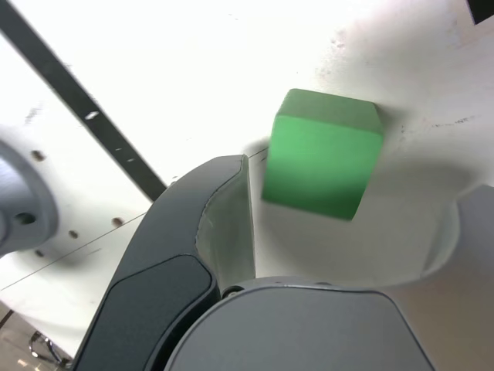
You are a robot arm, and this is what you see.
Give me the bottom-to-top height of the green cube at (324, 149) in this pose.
approx. 4 centimetres
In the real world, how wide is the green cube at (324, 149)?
approx. 4 centimetres
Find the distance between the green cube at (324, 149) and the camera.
approx. 11 centimetres
